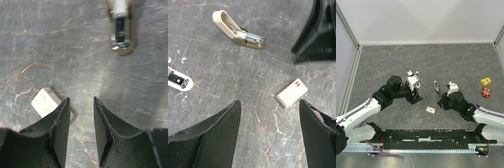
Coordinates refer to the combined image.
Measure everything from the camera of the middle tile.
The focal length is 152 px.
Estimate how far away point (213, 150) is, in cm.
7.8
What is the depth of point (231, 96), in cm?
28.4
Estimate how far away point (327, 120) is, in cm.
9.3
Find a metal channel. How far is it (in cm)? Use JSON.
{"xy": [238, 33], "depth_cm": 28.6}
